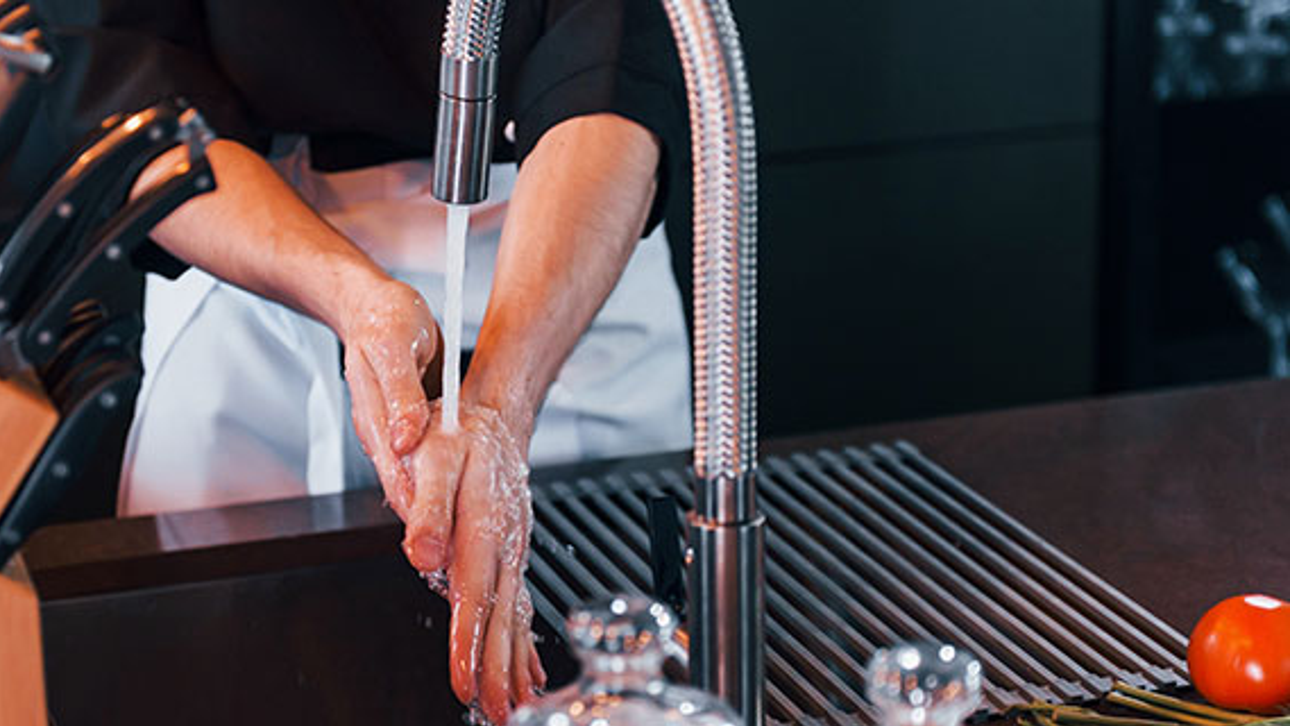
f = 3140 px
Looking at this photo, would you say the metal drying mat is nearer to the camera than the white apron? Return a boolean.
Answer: True
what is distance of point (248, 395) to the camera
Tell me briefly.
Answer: Point (248, 395) is at a depth of 221 cm.
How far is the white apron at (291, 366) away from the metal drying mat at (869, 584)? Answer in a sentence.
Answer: The direct distance between the white apron at (291, 366) and the metal drying mat at (869, 584) works out to 59 cm.
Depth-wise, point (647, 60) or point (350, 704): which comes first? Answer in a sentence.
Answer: Of point (647, 60) and point (350, 704), the camera is closer to point (350, 704).
